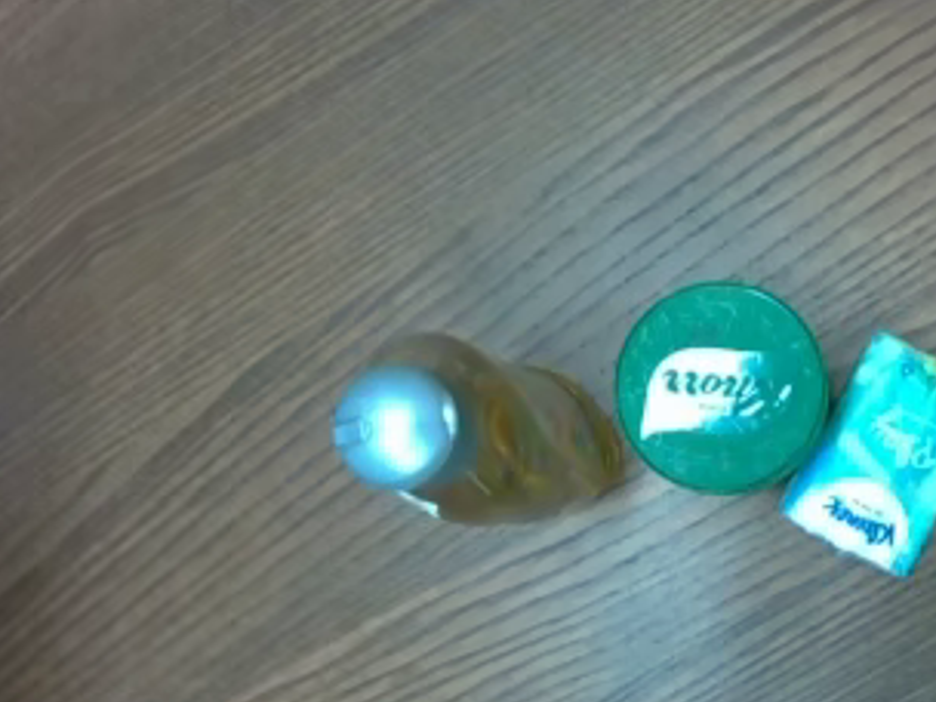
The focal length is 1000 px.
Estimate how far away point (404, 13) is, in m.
0.414
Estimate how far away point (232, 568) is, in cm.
42.5
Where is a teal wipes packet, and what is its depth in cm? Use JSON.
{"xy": [875, 484], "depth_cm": 35.1}
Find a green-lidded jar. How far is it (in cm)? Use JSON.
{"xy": [725, 386], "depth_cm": 29.9}
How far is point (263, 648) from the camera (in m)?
0.422
